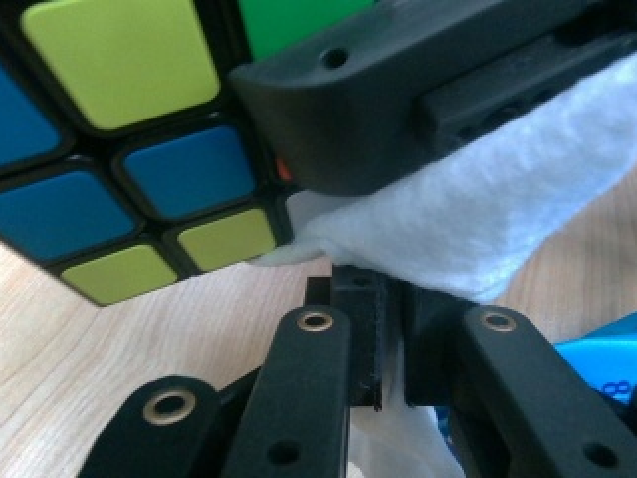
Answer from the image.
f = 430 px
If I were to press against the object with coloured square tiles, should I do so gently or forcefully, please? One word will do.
Gently

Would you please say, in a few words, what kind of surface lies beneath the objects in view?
A light wood-grain surface

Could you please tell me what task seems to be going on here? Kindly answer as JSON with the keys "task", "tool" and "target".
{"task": "apparently wiping a puzzle cube", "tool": "white cloth", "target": "puzzle cube"}

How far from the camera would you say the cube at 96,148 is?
46 mm

